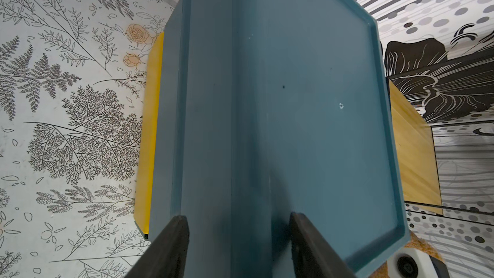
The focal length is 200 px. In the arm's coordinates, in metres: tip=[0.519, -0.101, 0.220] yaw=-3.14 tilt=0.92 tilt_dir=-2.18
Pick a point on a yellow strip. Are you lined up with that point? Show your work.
Yellow strip: pixel (142, 198)
Going straight down, the gripper lands at: (235, 221)
Gap right in the image ≈ -0.007 m
Gap up in the image ≈ -0.008 m, ignoring height (the point only appears above the landing spot because of the viewpoint)
Image right, in the arm's axes = (cos(yaw), sin(yaw)) = (cos(-3.14), sin(-3.14)) = (-1.000, -0.002)
Image up, in the arm's axes = (-sin(yaw), cos(yaw)) = (0.002, -1.000)
Move = gap right * image right + gap up * image up = -0.007 * (-1.000, -0.002) + (-0.008) * (0.002, -1.000) = (0.007, 0.008) m
Target = tip + move = (0.519, -0.101) + (0.007, 0.008) = (0.526, -0.093) m
Distance to move = sqrt(0.007^2 + 0.008^2) = 0.011 m
Lined up (within 0.02 m)? 0.011 < 0.02, so yes
